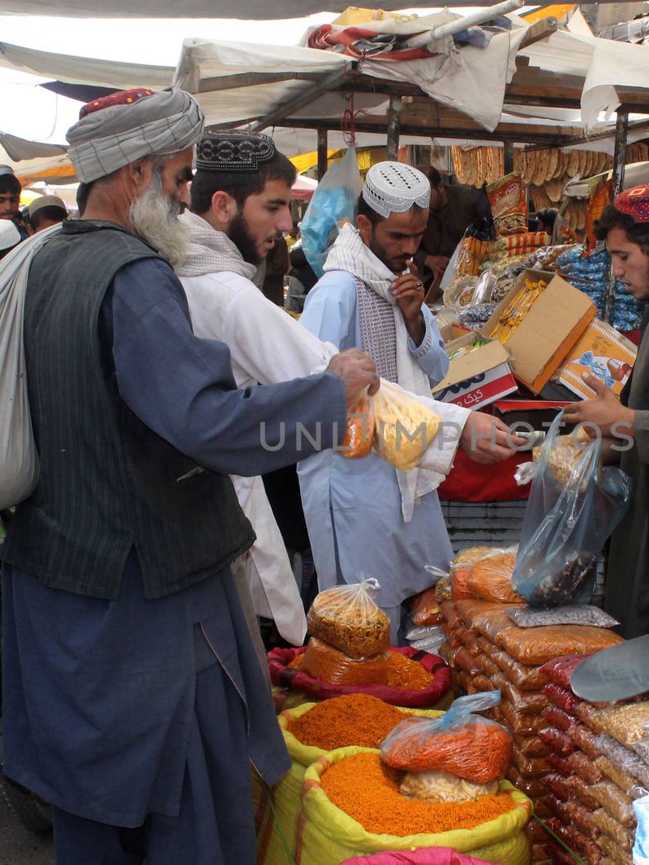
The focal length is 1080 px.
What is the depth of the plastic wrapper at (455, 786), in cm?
245.9
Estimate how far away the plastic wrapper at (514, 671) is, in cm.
279.3
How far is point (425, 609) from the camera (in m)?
3.81
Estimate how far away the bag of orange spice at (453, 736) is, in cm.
247.9
